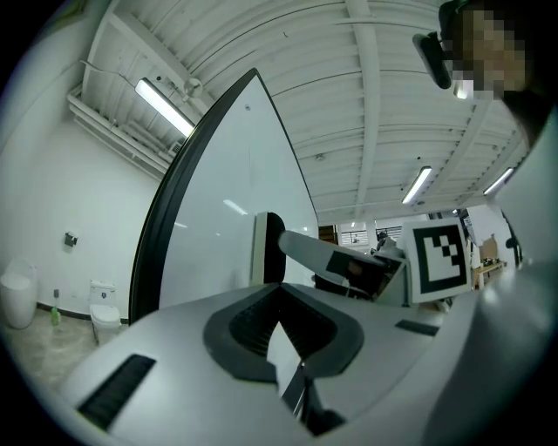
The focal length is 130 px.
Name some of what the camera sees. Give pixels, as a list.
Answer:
- eraser (268, 248)

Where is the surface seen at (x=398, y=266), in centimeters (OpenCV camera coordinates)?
(9.1, 3.4, 7.9)

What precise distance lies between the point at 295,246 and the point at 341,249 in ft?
0.150

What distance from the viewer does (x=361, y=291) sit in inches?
3.73

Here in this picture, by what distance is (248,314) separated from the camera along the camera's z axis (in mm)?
66

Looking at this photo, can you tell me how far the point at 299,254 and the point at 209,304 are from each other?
89 millimetres

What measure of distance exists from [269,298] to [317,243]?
0.065 m

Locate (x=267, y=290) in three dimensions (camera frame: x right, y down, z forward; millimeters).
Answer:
(-9, 50, 89)

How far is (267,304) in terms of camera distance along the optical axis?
84 mm

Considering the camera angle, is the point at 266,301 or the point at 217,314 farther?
the point at 266,301

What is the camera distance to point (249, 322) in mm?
66

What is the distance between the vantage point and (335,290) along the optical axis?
136mm

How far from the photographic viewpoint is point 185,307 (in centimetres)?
5.7

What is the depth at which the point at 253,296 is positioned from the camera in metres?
0.079

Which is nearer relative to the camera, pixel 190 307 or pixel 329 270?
pixel 190 307

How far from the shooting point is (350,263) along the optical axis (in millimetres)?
101

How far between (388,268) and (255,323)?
0.352ft

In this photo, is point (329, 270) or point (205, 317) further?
point (329, 270)
